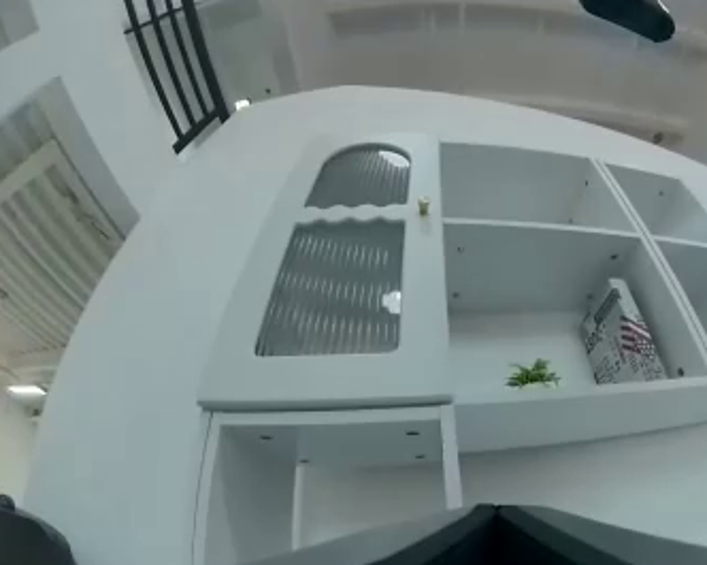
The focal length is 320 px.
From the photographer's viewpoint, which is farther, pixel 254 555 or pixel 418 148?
pixel 418 148

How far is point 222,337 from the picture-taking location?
1.406 feet

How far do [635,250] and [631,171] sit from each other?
337mm

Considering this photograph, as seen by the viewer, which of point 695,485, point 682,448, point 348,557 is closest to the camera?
point 348,557

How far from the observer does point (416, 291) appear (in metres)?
0.416

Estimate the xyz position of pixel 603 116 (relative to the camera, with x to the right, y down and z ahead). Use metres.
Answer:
(3.413, -2.769, 3.734)

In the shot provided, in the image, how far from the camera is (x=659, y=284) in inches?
15.13

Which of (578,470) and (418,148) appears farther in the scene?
(418,148)

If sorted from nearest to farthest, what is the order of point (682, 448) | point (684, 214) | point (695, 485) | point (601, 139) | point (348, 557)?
point (348, 557), point (695, 485), point (682, 448), point (684, 214), point (601, 139)

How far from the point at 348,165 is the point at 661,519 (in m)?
0.929

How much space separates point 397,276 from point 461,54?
4.719m

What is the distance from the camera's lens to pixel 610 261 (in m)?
0.501

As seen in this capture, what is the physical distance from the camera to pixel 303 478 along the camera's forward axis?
0.523 m

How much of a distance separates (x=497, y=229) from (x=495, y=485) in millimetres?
451

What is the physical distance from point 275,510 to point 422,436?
0.261 meters

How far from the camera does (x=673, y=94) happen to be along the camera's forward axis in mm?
3013

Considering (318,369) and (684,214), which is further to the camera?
(684,214)

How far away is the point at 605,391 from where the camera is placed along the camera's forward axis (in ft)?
0.908

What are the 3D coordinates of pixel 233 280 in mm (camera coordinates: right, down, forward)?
(-360, -12, 1032)

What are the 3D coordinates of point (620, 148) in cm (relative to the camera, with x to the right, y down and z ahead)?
(123.1, -76.2, 121.7)

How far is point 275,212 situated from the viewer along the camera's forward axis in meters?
0.598

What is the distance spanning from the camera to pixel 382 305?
414 millimetres
